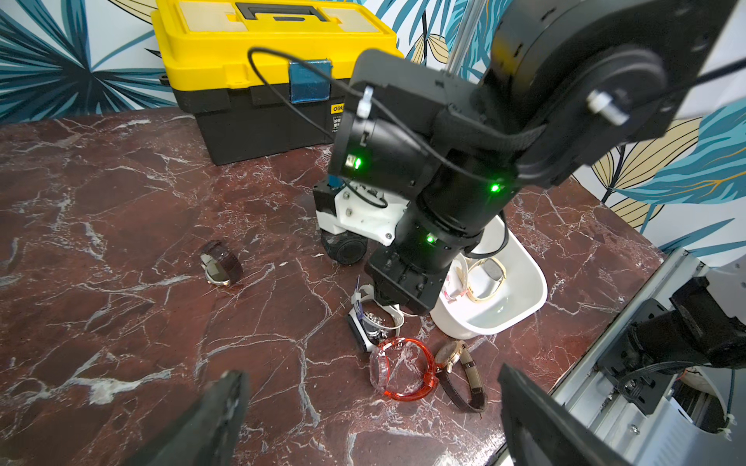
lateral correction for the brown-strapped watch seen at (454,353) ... Right 9 cm
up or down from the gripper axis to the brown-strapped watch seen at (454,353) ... Down
